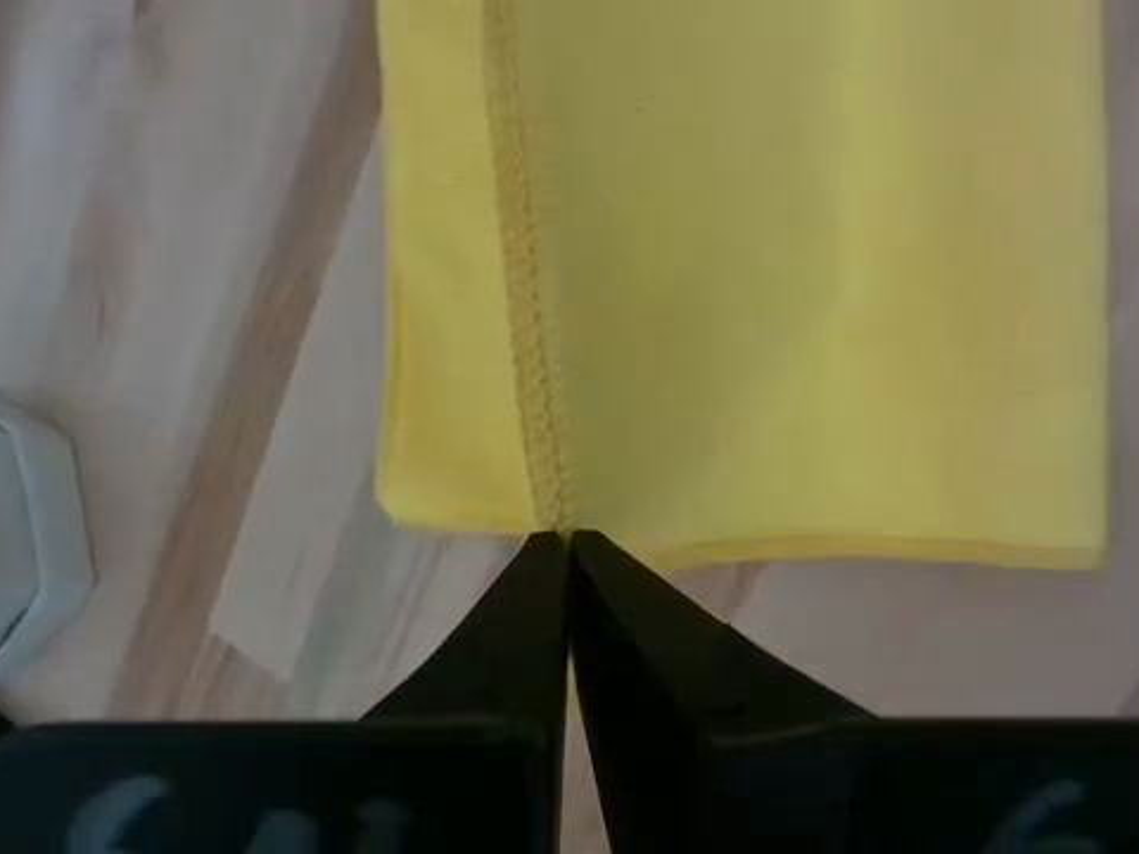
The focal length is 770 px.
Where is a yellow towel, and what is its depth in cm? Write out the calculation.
Position in the image: (751, 200)
Endpoints: (390, 283), (1104, 283)
Apparent size = 1104 - 390 = 714 px
True size ≈ 19.3 cm
Distance from the camera = focal length * true size / apparent size = 770 * 19.3 / 714 = 20.8 cm
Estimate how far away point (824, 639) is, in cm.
21.2
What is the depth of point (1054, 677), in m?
0.190
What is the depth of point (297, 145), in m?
0.273
